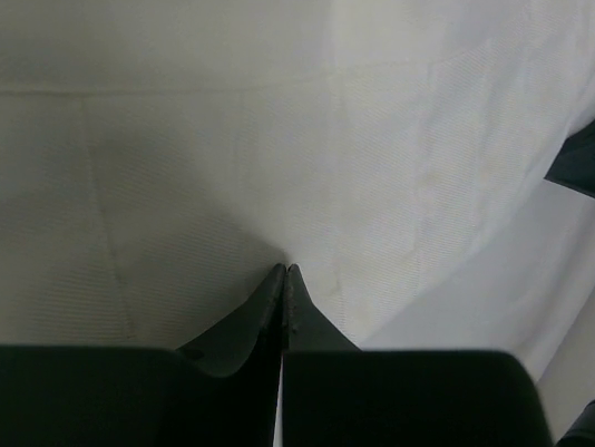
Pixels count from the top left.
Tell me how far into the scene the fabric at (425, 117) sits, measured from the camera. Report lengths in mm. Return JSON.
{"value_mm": 170}
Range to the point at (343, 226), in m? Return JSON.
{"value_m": 0.166}
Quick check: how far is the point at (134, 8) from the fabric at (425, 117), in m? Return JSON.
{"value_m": 0.115}
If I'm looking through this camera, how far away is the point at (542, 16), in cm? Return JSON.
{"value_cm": 20.0}
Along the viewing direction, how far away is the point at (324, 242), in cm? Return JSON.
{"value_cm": 16.2}
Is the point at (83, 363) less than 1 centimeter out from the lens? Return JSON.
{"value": false}
